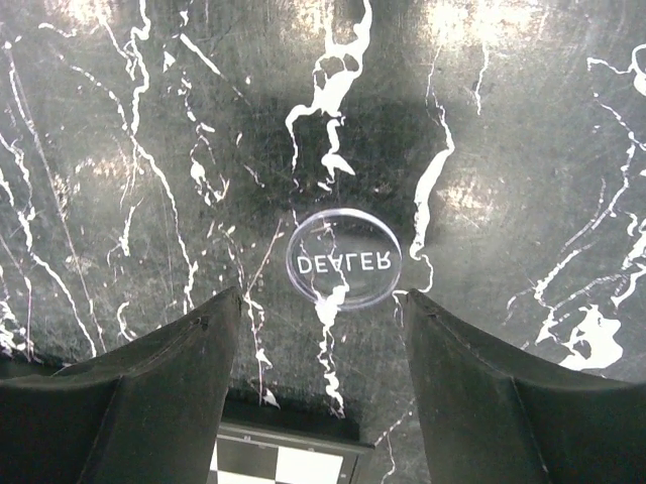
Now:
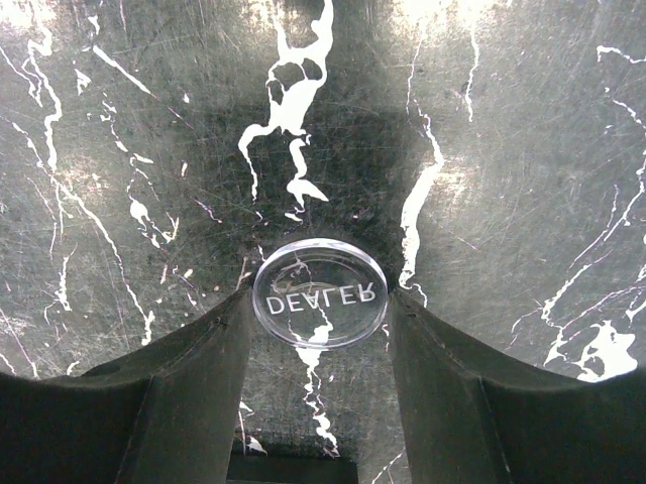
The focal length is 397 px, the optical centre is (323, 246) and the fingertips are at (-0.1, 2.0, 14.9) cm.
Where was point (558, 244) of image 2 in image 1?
[551, 229]
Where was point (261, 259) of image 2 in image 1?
[294, 222]
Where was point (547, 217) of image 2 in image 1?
[542, 203]
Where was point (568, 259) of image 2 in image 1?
[560, 244]
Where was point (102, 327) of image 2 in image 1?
[153, 272]
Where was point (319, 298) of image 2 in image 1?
[343, 262]
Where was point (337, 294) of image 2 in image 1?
[358, 260]
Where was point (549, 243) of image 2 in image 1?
[543, 227]
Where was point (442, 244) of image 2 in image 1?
[449, 220]
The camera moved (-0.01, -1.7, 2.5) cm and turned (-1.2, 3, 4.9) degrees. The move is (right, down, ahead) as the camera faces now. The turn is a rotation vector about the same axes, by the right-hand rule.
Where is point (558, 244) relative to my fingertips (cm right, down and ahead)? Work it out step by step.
Match in image 1: (551, 229)
Lens distortion: small
With the camera's turn undone = (551, 229) rotated by (1.2, -3, -4.9) degrees = (522, 203)
Parallax in y = 203 - 244 = -41 px
Pixels from centre = 203 - 246 = -43 px
Depth = (focal length * move down - pixels from centre * move ahead) / parallax = (397 * (-1.7) - (-43) * 2.5) / (-41) = (-674.9 - (-107.5)) / (-41) = -567.4 / (-41) = 13.8 cm
Right of the camera = (x - centre x) * depth / focal length = (558 - 323) * 13.8 / 397 = 8.2 cm
Down from the camera = (y - centre y) * depth / focal length = (244 - 246) * 13.8 / 397 = -0.1 cm
Offset = (right, down, depth) - fingertips = (8.2, -0.1, 13.8) - (-0.1, 2.0, 14.9) = (8.3, -2.1, -1.1) cm
Would the fingertips close on that exact spot? no
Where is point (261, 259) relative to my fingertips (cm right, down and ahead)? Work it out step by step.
Match in image 1: (294, 222)
Lens distortion: small
With the camera's turn undone = (294, 222) rotated by (1.2, -3, -4.9) degrees = (271, 217)
Parallax in y = 217 - 259 = -42 px
Pixels from centre = 217 - 246 = -29 px
Depth = (focal length * move down - pixels from centre * move ahead) / parallax = (397 * (-1.7) - (-29) * 2.5) / (-42) = (-674.9 - (-72.5)) / (-42) = -602.4 / (-42) = 14.3 cm
Right of the camera = (x - centre x) * depth / focal length = (261 - 323) * 14.3 / 397 = -2.2 cm
Down from the camera = (y - centre y) * depth / focal length = (259 - 246) * 14.3 / 397 = 0.5 cm
Offset = (right, down, depth) - fingertips = (-2.2, 0.5, 14.3) - (-0.1, 2.0, 14.9) = (-2.1, -1.5, -0.6) cm
Would the fingertips close on that exact spot? maybe
